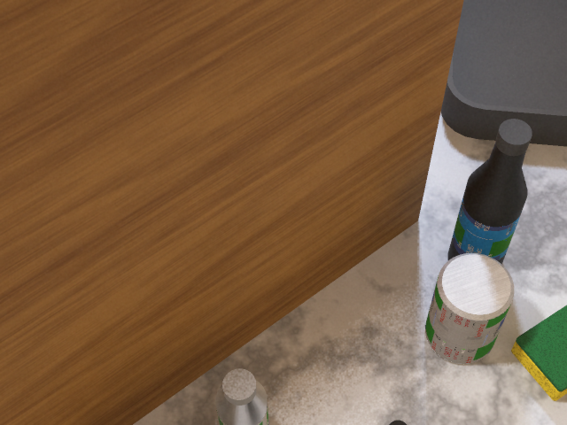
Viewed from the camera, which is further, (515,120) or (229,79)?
(515,120)

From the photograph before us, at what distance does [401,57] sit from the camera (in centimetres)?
78.6

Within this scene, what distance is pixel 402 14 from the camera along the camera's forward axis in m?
0.739

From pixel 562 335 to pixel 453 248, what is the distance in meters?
0.144

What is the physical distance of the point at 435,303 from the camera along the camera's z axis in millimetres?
929

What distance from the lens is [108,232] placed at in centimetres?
68.2

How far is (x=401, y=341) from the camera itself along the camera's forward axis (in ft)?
3.271

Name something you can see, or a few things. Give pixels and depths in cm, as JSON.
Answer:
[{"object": "bottle", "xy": [242, 400], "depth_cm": 83.5}]

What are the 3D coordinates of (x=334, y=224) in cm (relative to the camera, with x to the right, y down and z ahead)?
(5.0, 1.2, 93.2)

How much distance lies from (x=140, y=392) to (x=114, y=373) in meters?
0.072

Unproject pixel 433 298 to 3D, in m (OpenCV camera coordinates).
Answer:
(0.149, 0.086, 0.938)

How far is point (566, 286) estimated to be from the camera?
103.0 cm

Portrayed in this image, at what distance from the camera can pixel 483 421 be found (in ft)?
3.113

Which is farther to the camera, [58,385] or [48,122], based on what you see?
[58,385]

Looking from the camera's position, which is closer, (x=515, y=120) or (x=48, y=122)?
(x=48, y=122)

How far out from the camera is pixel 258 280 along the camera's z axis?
0.907 m

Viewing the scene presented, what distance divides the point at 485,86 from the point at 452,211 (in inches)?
7.61

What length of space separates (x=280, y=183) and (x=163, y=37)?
0.251 meters
